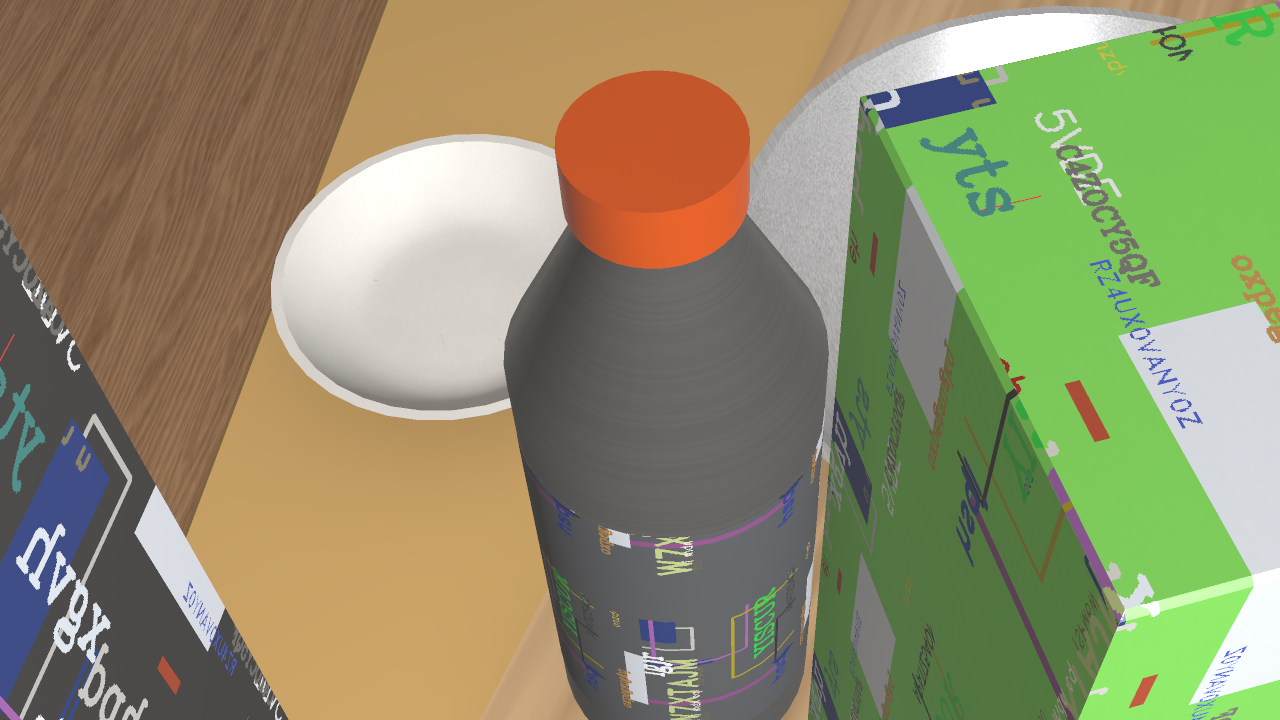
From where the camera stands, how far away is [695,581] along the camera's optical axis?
0.298m

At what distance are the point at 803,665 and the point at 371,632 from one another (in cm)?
10.8

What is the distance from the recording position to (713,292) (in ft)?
0.836

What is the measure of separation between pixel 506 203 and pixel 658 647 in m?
0.186

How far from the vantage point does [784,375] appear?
27.0cm

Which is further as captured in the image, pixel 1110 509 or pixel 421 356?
pixel 421 356

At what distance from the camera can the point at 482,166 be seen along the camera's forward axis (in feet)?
1.539

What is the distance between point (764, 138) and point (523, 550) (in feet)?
0.517

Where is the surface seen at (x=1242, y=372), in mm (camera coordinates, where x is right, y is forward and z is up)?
(64, 168, -1)

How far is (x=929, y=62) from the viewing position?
45.1 cm

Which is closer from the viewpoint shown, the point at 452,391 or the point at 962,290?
the point at 962,290

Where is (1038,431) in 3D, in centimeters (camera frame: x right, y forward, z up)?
(4.1, 16.5, -0.7)

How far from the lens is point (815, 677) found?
326 mm

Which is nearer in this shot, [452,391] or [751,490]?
[751,490]

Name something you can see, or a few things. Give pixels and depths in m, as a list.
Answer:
- bowl [418, 273]: 0.459 m

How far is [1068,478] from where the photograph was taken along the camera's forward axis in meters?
0.162

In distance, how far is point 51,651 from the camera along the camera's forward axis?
0.162 metres

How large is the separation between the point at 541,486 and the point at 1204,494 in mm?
153
